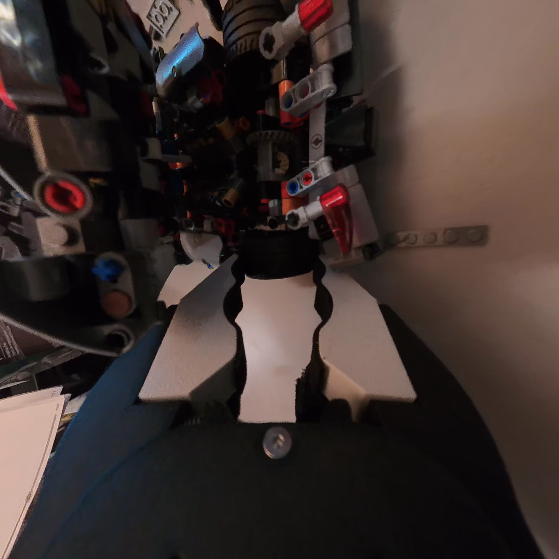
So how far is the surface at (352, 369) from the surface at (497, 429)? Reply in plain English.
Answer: About 11.0 cm.
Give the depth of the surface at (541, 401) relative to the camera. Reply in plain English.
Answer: The surface at (541, 401) sits about 10.4 cm away.
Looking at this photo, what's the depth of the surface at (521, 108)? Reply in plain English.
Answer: About 8.8 cm.
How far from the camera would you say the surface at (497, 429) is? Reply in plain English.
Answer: It's about 11.6 cm away.
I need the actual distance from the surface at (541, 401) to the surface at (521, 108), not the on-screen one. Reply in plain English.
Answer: Somewhere around 12.2 cm.
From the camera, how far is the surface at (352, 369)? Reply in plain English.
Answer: I'd say 6.8 cm.
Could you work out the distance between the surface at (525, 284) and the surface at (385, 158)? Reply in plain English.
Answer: It comes to 8.3 cm.
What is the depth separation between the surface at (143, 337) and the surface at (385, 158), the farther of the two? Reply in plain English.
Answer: Something like 4.0 cm.
